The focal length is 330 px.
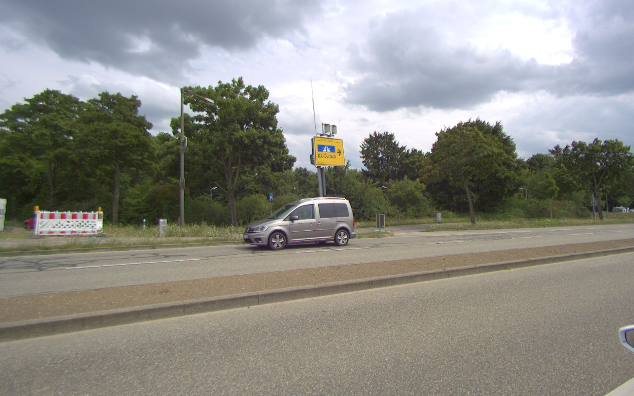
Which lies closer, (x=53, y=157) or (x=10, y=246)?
(x=10, y=246)

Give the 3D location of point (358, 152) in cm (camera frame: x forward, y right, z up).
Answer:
(6589, 792, 930)

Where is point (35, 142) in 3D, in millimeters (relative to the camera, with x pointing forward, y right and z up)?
(34995, -30563, 5983)

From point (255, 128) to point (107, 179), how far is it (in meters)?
23.0

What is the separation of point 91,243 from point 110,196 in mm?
22936

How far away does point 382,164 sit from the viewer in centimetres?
6297

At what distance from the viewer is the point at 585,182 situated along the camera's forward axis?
4062 centimetres

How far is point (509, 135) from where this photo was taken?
1609 inches

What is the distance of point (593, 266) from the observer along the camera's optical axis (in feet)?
25.0

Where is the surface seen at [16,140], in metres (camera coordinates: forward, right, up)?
(32.28, -30.06, 5.72)

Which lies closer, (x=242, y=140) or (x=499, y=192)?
(x=242, y=140)

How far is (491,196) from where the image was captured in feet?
151

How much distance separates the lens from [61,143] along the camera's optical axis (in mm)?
32441

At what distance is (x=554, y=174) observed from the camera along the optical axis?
41.4 meters

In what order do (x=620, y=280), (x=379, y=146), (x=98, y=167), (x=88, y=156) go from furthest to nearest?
(x=379, y=146) > (x=98, y=167) > (x=88, y=156) > (x=620, y=280)

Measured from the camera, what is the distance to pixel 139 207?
29498mm

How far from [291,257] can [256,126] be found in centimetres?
2085

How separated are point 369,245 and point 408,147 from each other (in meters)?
57.3

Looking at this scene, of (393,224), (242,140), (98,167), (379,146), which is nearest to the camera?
(242,140)

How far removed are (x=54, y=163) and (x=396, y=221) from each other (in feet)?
120

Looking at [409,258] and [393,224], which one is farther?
[393,224]

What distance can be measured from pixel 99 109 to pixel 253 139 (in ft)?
49.3

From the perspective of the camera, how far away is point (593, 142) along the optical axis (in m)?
40.0
